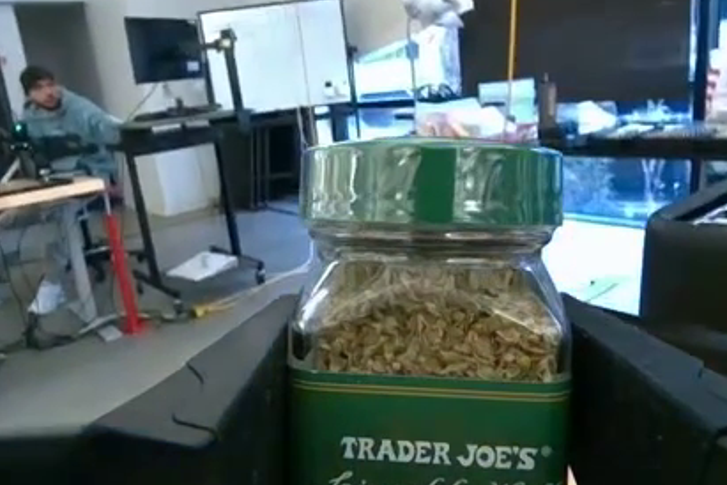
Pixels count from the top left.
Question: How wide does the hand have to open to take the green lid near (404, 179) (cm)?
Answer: 1.3cm

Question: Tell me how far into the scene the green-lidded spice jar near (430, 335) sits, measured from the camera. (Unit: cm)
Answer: 8.3cm

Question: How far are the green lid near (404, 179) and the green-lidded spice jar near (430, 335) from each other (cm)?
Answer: 2.3cm

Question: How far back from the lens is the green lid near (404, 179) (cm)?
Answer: 8.4cm

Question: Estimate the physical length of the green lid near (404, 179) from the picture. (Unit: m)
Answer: 0.041m

